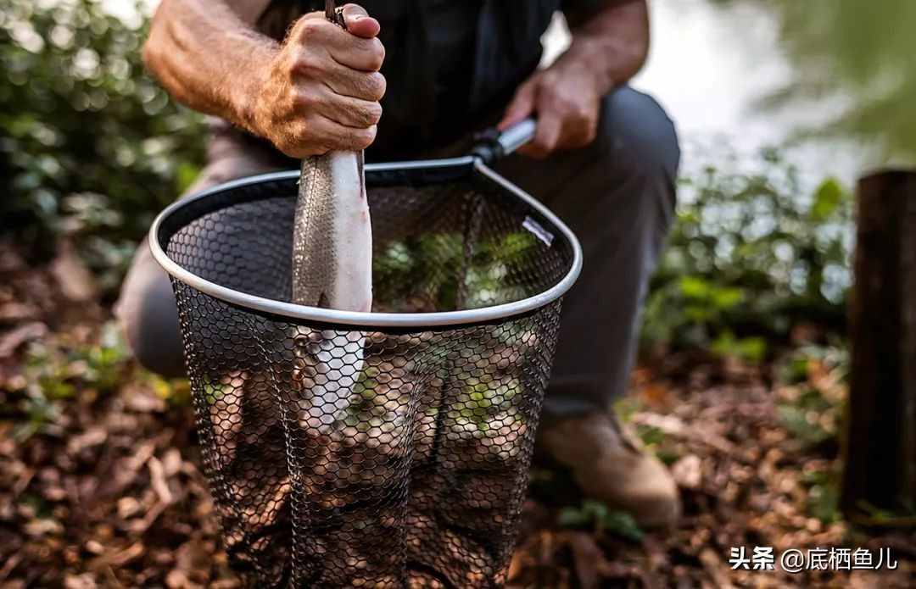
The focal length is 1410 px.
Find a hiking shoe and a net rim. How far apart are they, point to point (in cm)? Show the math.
Hiking shoe: at (613, 469), depth ≈ 212.5 cm
Net rim: at (375, 316), depth ≈ 138.2 cm
Difference across the image ≈ 39.7 cm
Depth difference = 212.5 - 138.2 = 74.3 cm
Straight-line distance = sqrt(difference across the image^2 + depth difference^2) = sqrt(39.7^2 + 74.3^2) = 84.2 cm
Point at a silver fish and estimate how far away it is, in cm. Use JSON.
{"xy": [331, 275], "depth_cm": 153.2}
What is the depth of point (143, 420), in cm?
222.0
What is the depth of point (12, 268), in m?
2.577
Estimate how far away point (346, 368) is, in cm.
153.0
